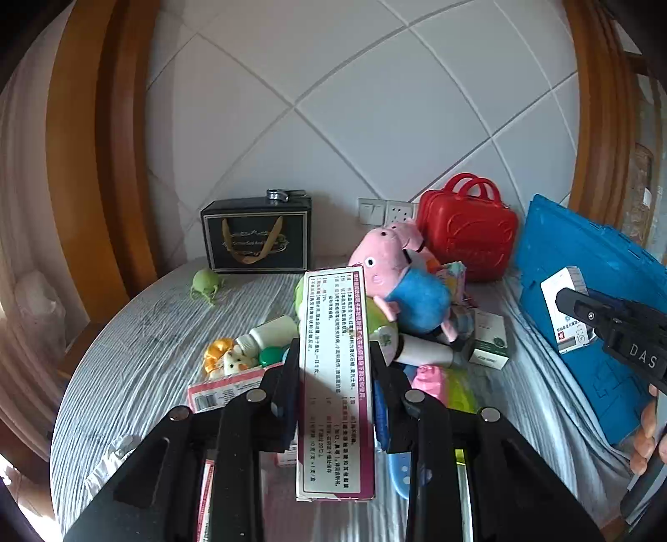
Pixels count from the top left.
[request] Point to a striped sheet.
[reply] (137, 366)
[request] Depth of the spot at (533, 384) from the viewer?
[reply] 34.9cm.
